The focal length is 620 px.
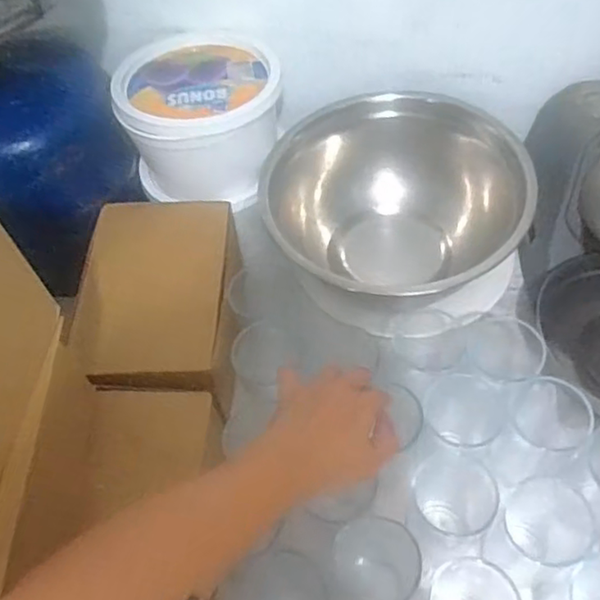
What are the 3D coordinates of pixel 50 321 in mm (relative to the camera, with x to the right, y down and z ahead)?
(-169, 15, 424)

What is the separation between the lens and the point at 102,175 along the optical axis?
26.08 inches

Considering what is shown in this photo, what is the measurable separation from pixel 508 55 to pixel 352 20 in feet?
0.61

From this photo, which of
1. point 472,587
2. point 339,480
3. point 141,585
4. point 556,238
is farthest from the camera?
point 556,238

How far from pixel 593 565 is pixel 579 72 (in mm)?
523

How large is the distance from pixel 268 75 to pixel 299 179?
11.2cm

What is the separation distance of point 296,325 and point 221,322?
0.09 meters

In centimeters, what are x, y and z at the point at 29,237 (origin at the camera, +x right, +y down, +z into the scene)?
(-26.3, -6.1, 61.3)

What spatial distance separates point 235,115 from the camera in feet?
2.02

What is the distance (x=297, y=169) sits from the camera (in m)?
0.68

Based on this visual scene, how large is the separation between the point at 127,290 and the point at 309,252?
0.21 m

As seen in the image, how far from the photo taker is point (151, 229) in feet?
2.19

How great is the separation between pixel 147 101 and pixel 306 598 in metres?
0.49

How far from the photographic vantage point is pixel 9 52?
1.944ft

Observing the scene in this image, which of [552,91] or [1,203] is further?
[552,91]

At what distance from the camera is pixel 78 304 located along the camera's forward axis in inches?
23.66

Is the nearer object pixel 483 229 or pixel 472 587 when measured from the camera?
pixel 472 587

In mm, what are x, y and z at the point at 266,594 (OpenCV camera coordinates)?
(-28, 251, 531)

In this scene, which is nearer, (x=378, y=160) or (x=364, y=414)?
(x=364, y=414)

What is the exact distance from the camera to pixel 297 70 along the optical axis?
71.5 cm

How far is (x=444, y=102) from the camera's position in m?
0.63

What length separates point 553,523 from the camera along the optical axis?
0.55 meters

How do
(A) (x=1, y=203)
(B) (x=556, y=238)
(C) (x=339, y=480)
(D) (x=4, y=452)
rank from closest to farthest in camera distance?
(D) (x=4, y=452)
(C) (x=339, y=480)
(A) (x=1, y=203)
(B) (x=556, y=238)
